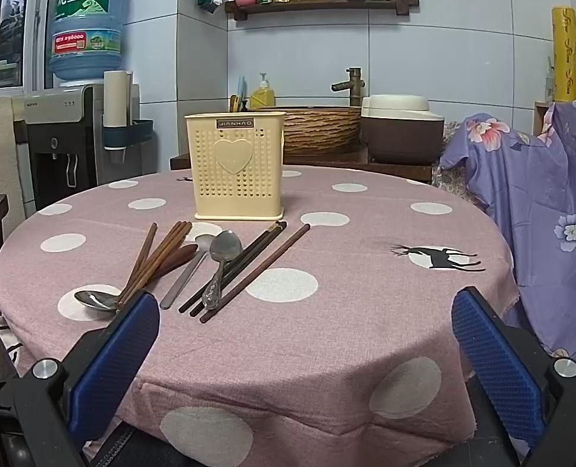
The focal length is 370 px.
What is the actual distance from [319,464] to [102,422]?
9.13 inches

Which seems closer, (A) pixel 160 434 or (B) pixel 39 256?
(A) pixel 160 434

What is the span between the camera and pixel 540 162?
82.5 centimetres

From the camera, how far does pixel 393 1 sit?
110.6 cm

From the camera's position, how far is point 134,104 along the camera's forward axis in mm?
1118

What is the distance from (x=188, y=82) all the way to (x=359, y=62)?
25.78 inches

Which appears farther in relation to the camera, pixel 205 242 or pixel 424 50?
pixel 424 50

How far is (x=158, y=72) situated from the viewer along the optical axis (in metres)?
1.097

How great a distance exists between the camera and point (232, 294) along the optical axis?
1.111 feet

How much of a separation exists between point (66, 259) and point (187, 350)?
24.9cm

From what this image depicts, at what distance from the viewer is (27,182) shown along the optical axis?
1047 mm

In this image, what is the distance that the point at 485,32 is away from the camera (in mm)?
1111

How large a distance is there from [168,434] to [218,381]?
69 millimetres

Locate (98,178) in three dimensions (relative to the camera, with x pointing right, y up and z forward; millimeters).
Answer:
(-585, 153, 1013)

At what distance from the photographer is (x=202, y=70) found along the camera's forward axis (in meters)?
1.241

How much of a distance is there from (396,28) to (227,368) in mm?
1379

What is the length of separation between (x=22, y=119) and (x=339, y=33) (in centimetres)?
122.9

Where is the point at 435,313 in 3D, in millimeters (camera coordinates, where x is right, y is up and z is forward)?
(126, -72, 296)

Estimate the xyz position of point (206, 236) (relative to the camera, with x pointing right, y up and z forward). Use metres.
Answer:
(-0.109, -0.006, 0.480)

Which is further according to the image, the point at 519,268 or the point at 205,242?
the point at 519,268

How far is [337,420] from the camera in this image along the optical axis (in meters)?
0.241

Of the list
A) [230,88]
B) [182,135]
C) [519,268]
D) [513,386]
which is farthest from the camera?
[230,88]

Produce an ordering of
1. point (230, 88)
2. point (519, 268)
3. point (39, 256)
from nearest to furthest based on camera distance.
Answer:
1. point (39, 256)
2. point (519, 268)
3. point (230, 88)
